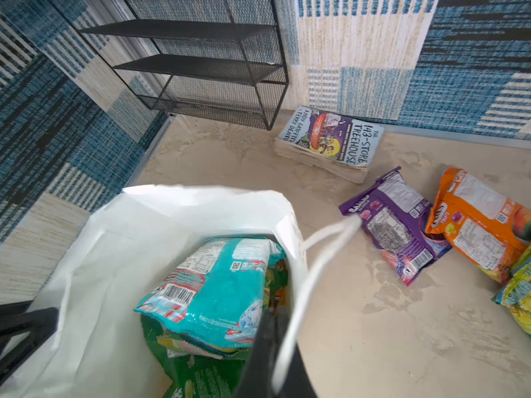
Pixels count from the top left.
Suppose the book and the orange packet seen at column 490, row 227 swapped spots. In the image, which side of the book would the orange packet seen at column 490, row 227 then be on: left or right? left
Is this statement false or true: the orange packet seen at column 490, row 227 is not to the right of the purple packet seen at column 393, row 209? false
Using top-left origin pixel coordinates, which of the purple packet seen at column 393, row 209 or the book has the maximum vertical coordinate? the purple packet
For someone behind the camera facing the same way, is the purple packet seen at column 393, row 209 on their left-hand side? no
